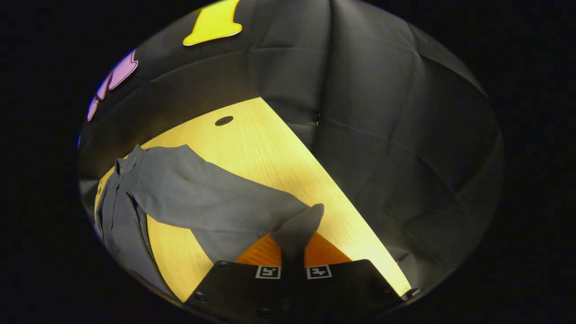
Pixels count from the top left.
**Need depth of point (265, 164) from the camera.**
8.5 in

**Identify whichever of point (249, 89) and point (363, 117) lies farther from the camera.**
point (249, 89)

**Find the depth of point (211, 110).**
16.9 in

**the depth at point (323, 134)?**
20.6 in

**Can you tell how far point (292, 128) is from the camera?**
22.0 in

